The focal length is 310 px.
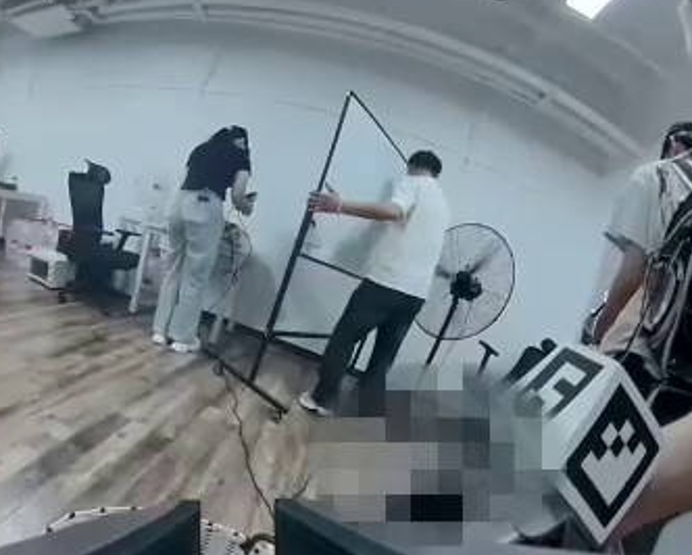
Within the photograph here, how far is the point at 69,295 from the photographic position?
1901 millimetres

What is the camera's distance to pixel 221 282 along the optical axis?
2241 mm

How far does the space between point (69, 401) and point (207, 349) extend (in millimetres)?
1112

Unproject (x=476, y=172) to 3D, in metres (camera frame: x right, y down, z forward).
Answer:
(1.177, -0.949, 2.944)

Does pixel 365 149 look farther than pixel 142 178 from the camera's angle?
No

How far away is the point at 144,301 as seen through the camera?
2384 millimetres

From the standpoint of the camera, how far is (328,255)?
1.84m

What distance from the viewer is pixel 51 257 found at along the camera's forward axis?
73.99 inches

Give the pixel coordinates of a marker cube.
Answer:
(599, 435)

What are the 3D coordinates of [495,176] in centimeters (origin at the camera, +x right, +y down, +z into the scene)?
(135.8, -92.8, 295.8)

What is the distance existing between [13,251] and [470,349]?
4516 mm

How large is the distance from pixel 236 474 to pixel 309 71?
3257 millimetres

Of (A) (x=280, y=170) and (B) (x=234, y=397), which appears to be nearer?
(B) (x=234, y=397)

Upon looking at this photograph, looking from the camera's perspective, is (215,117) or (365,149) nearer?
(365,149)

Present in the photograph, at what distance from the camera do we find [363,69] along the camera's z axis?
290.0 centimetres

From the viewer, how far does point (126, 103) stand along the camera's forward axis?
2.66 metres

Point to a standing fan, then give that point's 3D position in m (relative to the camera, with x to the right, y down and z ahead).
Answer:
(465, 282), at (0.824, 0.018, 2.264)

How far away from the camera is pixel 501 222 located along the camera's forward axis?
2941mm

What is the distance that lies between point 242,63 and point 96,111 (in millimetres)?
1620
